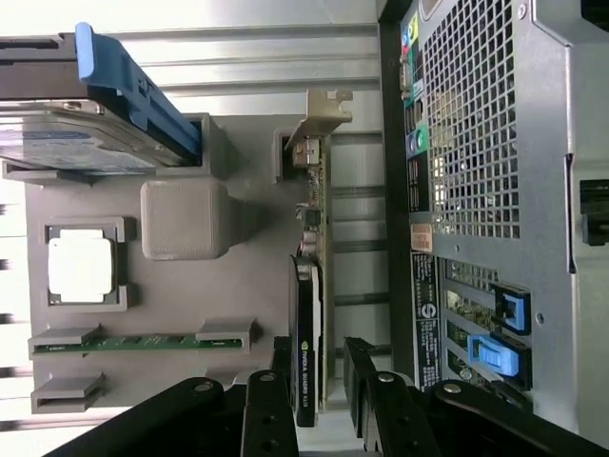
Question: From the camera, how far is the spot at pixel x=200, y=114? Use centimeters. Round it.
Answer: 23 centimeters.

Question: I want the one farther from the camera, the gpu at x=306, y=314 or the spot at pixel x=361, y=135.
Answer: the spot at pixel x=361, y=135

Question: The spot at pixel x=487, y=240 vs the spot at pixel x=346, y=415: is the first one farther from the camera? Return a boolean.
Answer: false

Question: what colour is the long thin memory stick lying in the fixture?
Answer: It's green.

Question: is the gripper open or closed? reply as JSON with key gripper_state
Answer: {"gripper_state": "open"}

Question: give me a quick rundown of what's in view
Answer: A grey fixture holds computer parts, including a drive in a caddy, a square chip, a green memory stick and an upright NVIDIA graphics card. To the right is an open metal PC chassis with a mesh panel and rear ports. The black gripper fingers come in from the bottom, around the graphics card.

